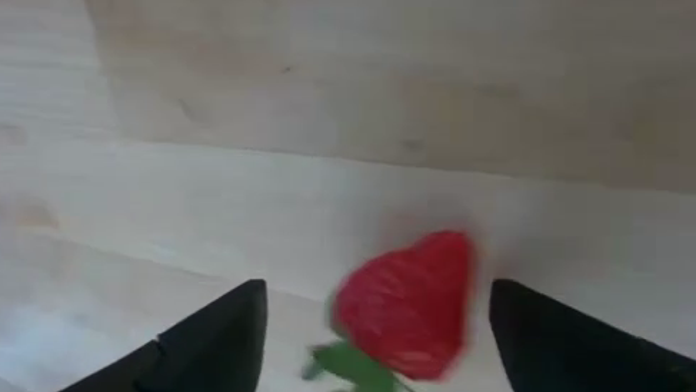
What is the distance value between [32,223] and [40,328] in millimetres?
72

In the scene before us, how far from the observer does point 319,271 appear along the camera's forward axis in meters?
0.132

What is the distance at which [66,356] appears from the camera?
227 mm

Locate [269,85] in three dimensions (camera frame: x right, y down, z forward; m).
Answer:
(-0.019, -0.027, 0.114)

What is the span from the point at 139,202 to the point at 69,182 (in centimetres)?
3.4

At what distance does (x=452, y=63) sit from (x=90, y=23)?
0.102 metres

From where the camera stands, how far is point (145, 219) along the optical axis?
0.511ft

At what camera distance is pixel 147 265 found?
0.166 m

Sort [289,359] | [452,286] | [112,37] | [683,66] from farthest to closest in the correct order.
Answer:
1. [289,359]
2. [112,37]
3. [452,286]
4. [683,66]

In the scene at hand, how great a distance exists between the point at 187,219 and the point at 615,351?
0.398 ft

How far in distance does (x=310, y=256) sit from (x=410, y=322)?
0.147 feet

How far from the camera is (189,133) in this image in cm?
13.2

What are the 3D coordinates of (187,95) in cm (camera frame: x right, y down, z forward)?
(-4.3, -2.7, 12.6)

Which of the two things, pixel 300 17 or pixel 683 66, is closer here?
pixel 683 66

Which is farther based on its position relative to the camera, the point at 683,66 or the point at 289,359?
the point at 289,359

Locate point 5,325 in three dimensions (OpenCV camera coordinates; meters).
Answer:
(-0.187, 0.070, 0.243)

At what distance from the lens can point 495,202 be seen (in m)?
0.103

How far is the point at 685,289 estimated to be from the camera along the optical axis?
3.66 inches

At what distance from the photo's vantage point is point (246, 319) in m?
0.087

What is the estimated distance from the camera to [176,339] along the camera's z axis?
72 mm

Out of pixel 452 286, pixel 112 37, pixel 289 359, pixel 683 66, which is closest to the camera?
pixel 683 66

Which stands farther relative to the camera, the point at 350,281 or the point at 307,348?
the point at 307,348

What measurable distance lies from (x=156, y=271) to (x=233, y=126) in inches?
2.86
